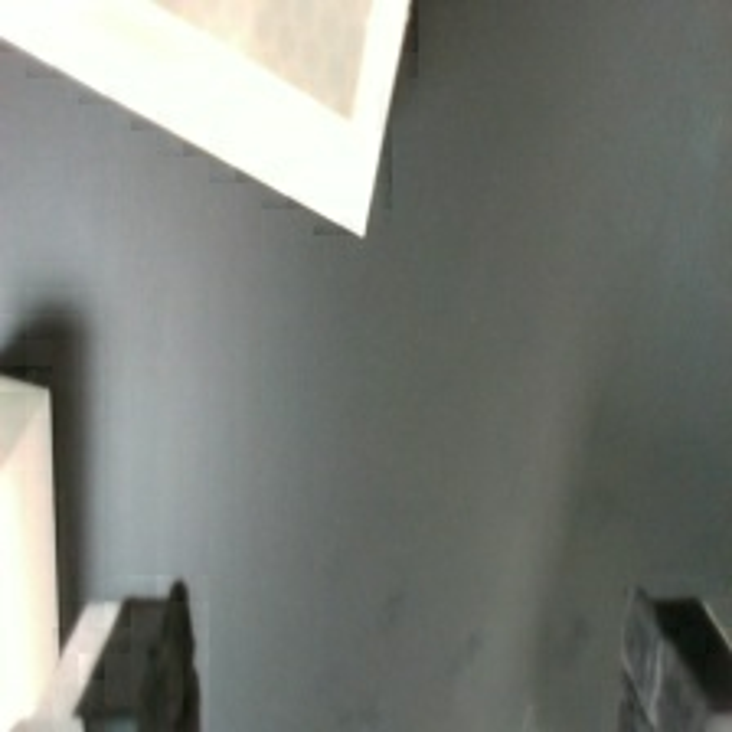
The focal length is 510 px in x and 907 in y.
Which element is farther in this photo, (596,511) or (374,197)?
(596,511)

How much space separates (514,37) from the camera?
5.58 inches

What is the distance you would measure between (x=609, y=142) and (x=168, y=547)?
159 millimetres

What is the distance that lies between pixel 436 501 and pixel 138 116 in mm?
114

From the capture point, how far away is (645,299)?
0.161 meters

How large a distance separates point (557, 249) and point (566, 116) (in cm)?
2.2

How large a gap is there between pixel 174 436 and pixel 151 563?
31mm

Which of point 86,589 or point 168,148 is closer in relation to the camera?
point 168,148

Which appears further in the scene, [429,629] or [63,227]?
[429,629]

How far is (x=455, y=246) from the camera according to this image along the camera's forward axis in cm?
15.6

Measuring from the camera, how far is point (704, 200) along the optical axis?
154 millimetres

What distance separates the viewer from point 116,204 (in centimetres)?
15.0

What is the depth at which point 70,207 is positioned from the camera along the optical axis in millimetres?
150

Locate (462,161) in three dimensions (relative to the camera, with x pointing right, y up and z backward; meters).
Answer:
(0.026, 0.032, -0.150)

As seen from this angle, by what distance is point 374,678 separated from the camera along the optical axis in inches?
7.72

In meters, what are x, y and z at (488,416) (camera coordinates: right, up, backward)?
(0.039, -0.010, -0.170)

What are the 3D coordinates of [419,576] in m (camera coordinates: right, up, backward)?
(0.017, -0.044, -0.185)

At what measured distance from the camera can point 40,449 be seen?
0.161 meters

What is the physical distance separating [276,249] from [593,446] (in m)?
0.110

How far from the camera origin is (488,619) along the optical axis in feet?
0.625

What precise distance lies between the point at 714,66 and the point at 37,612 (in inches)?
8.88
